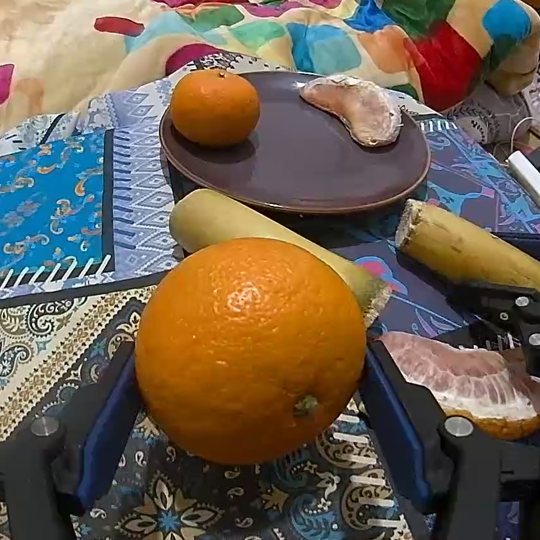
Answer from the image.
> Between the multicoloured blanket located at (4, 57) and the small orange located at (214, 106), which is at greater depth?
The multicoloured blanket
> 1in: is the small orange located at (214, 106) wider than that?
Yes
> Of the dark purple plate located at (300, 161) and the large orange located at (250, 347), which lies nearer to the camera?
The large orange
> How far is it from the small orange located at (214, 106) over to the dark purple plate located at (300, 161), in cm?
Approx. 7.0cm
